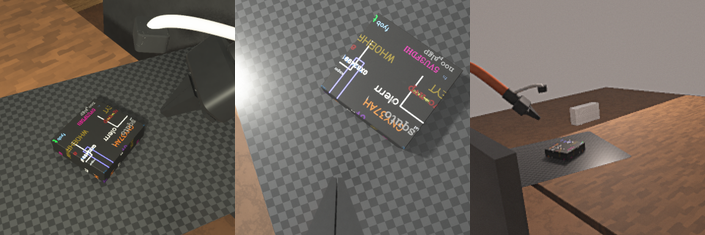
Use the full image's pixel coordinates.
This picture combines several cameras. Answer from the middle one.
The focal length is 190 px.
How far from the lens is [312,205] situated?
251mm

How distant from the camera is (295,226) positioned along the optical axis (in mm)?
248

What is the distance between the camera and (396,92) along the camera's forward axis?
231 millimetres

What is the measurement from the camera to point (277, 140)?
258 millimetres

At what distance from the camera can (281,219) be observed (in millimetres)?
249

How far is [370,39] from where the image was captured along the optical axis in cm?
23.7

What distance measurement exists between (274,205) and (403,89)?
0.229 metres

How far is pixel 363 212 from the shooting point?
251 millimetres

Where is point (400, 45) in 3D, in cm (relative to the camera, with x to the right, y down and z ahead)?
(5.8, -8.9, 23.6)

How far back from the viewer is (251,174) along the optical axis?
3.242 feet

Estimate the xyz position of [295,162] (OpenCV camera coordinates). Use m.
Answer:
(-0.080, 0.063, 0.256)

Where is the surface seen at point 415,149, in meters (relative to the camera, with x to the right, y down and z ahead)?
(0.083, 0.043, 0.259)

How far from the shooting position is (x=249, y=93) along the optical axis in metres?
0.263
